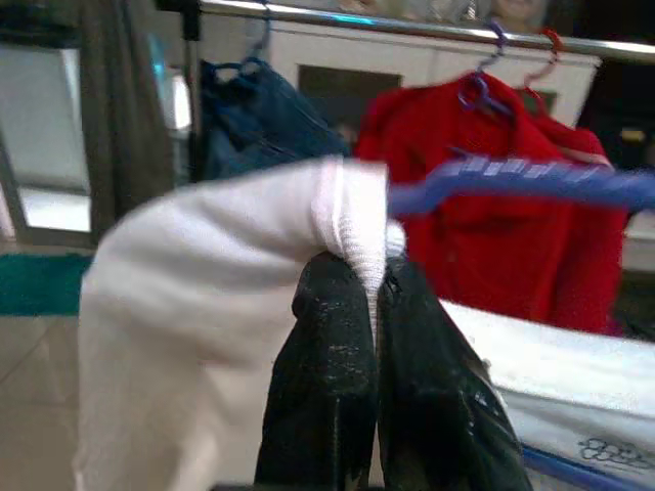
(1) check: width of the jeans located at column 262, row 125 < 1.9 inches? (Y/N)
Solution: N
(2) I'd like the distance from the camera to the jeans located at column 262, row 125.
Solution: about 19.2 inches
